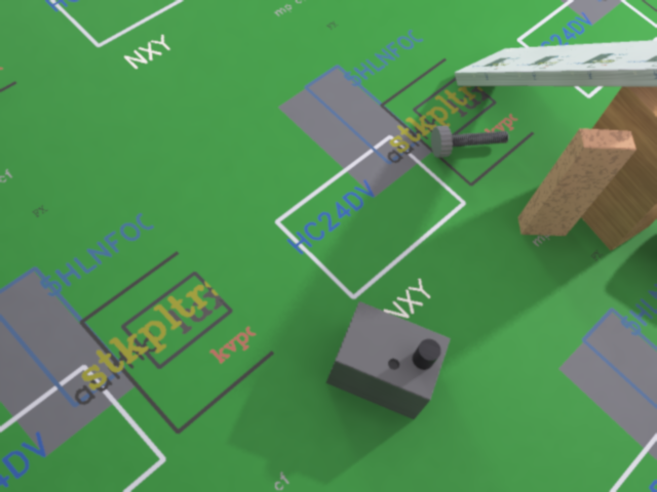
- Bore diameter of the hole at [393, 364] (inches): 0.3 inches
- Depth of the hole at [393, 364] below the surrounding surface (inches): 0.2 inches
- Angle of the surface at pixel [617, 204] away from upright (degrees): 0°
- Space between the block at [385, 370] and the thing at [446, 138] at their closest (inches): 6.2 inches
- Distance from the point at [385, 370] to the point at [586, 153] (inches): 7.4 inches
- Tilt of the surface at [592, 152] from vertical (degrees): 2°
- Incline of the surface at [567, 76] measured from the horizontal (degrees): 89°
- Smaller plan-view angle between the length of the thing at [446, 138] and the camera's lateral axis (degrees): 11°
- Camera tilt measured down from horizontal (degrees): 60°
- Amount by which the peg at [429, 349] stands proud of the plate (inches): 0.7 inches
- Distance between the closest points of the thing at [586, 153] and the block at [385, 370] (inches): 5.1 inches
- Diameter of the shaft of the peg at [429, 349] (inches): 0.5 inches
